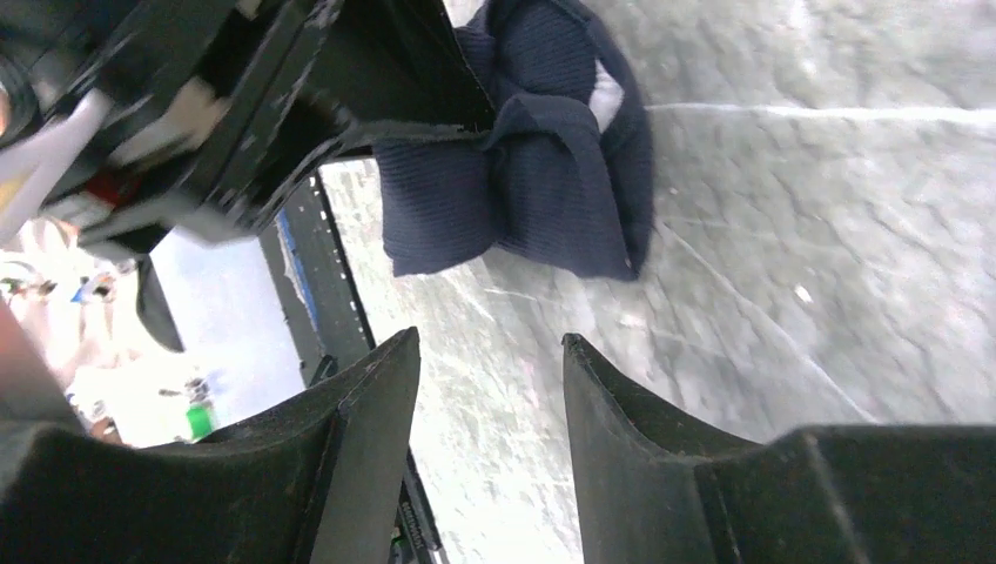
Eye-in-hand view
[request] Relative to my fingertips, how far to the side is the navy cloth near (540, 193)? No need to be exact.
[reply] 2 centimeters right
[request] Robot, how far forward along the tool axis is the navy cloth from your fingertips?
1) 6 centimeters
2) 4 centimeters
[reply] 1) 6 centimeters
